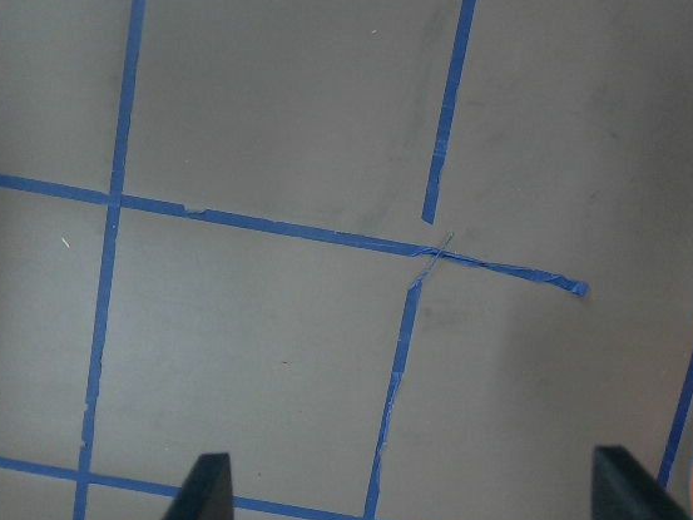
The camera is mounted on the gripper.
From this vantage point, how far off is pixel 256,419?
Looks like 48.5 cm.
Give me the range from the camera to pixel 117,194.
I'd estimate 46.0 cm.
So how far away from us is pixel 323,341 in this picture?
That's 47.3 cm.
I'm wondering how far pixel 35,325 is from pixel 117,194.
~12.8 cm
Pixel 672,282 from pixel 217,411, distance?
~38.2 cm
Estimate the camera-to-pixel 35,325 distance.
That's 47.9 cm.
